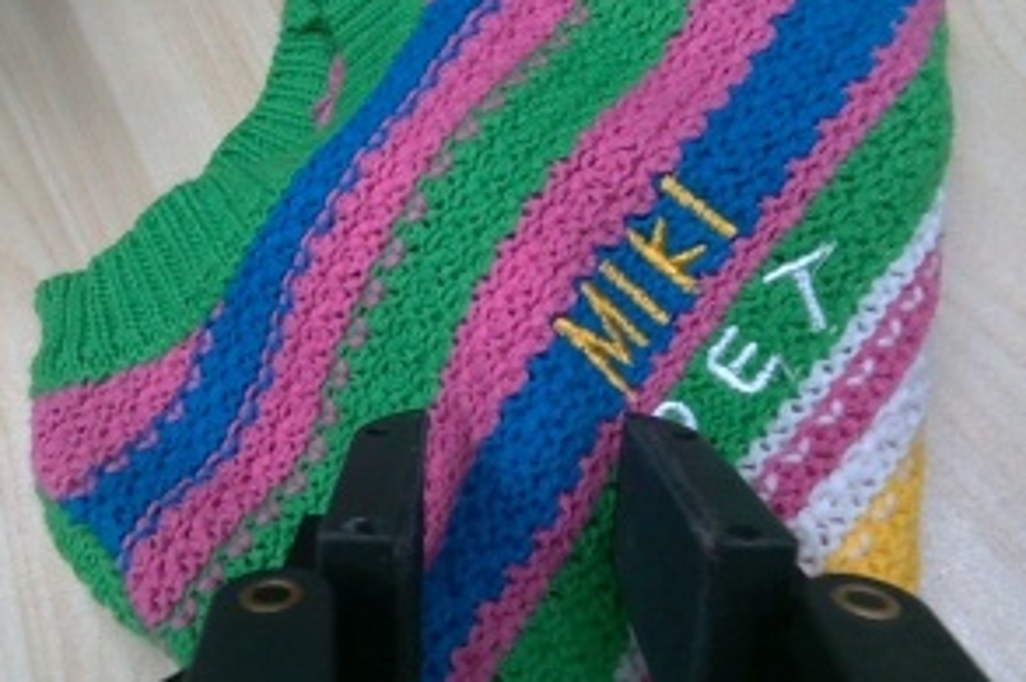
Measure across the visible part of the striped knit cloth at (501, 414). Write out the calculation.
Physical span ≈ 12.7 cm
Endpoints: (36, 414), (919, 414)
Span in the image = 919 - 36 = 883 px
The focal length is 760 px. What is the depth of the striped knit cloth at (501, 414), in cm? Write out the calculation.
Distance from the camera = focal length × physical span / span in the image = 760 × 12.7 / 883 = 10.9 cm
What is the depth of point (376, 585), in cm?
7.0
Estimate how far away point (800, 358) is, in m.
0.094
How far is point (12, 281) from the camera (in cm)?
16.1
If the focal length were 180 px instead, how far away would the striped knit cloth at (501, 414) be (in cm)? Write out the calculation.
Distance from the camera = focal length × physical span / span in the image = 180 × 12.7 / 883 = 2.6 cm
